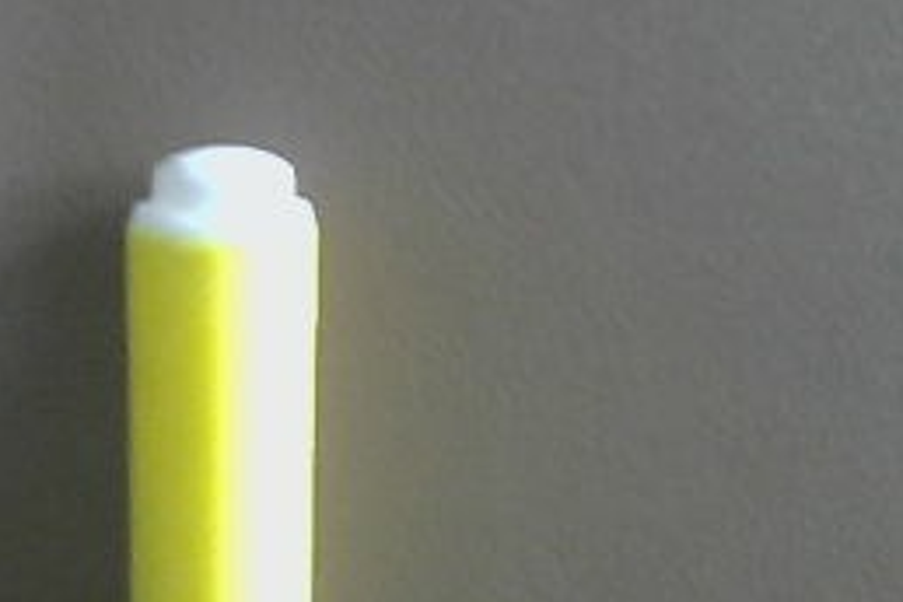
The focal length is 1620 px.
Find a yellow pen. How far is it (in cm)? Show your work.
Location: (225, 229)
Opposite edges: (131, 572), (309, 572)
Size in the image = 309 − 131 = 178 px
Physical size ≈ 1.5 cm
Depth = focal length × physical size / size in the image = 1620 × 1.5 / 178 = 13.7 cm
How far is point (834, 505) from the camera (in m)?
0.15
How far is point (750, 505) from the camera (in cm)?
15.0
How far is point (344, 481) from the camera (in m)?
0.15
